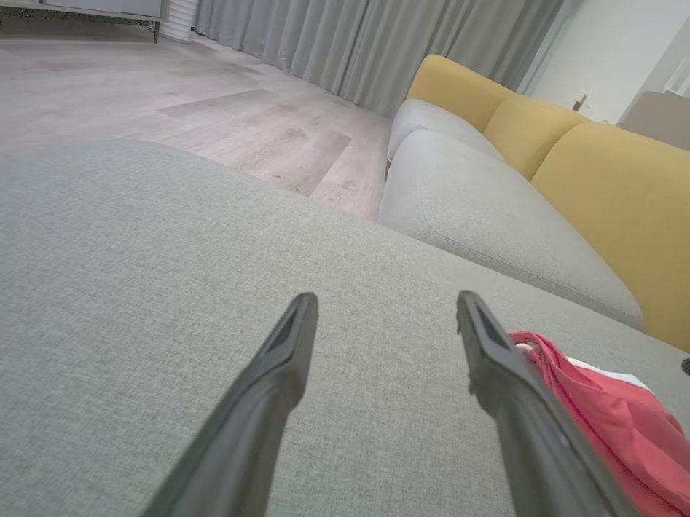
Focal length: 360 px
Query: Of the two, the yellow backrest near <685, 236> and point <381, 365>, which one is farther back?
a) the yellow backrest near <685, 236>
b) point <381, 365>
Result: a
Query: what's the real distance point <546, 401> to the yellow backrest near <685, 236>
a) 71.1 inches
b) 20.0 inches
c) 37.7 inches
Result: c
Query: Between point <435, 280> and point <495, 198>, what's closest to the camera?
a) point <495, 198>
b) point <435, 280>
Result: b
